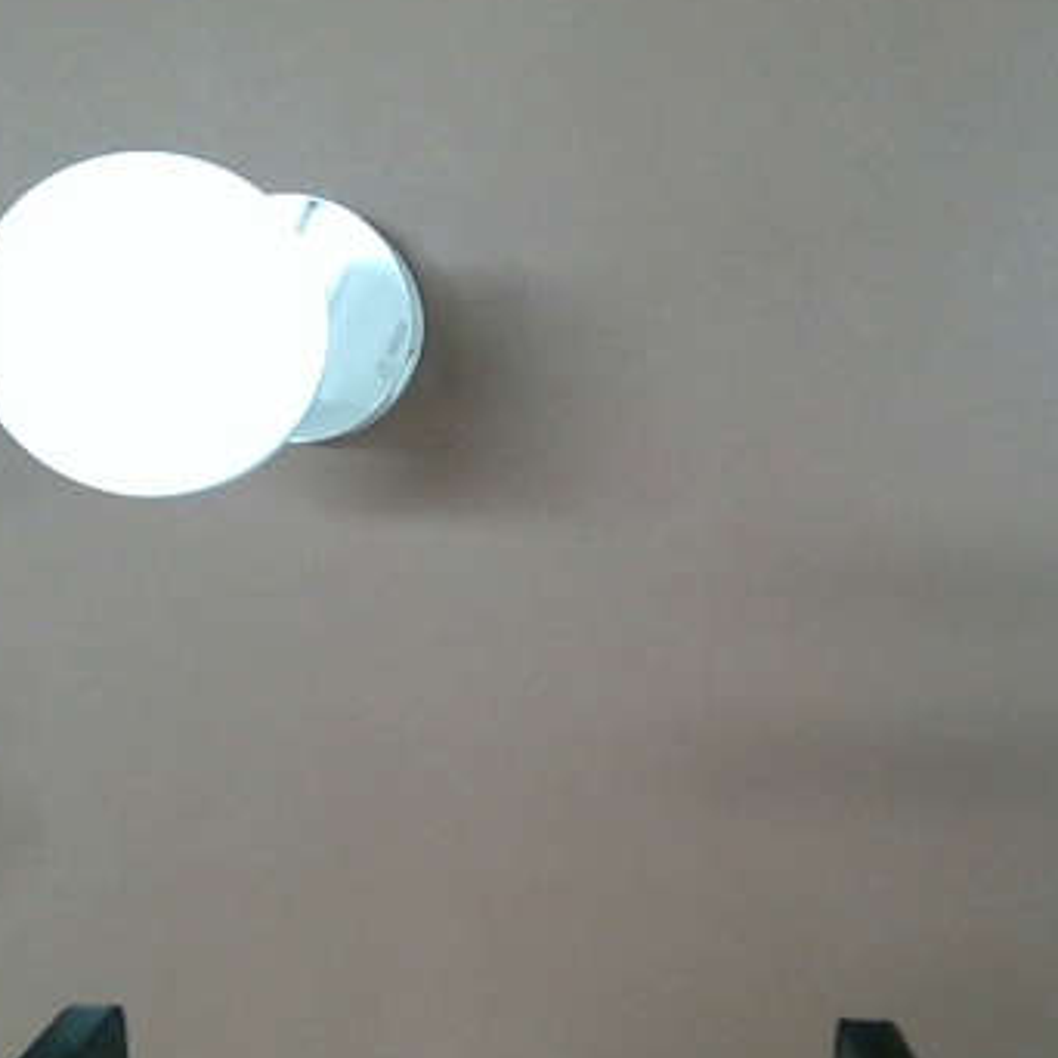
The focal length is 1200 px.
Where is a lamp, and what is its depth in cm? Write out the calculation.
Position in the image: (171, 320)
Edges: (141, 492), (237, 178)
Size in the image = sqrt((237 - 141)^2 + (492 - 178)^2) = 328 px
Real size: about 11.1 cm
Distance from the camera = focal length * real size / size in the image = 1200 * 11.1 / 328 = 40.6 cm
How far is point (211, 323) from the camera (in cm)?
39.7
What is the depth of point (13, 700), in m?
0.66
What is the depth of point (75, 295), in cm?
39.1
